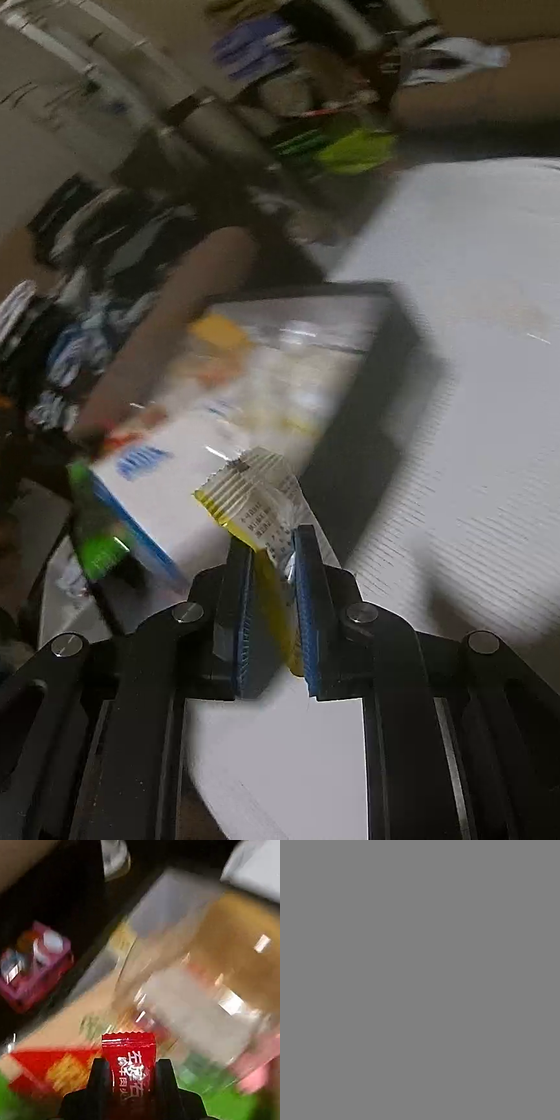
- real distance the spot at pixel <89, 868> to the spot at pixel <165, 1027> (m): 0.802
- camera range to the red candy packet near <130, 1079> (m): 0.112
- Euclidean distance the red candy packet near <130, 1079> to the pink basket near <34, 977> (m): 0.662
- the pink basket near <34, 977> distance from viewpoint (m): 0.719
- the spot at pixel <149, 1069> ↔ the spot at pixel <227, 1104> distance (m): 0.074
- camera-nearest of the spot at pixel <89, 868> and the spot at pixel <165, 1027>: spot at pixel <165, 1027>
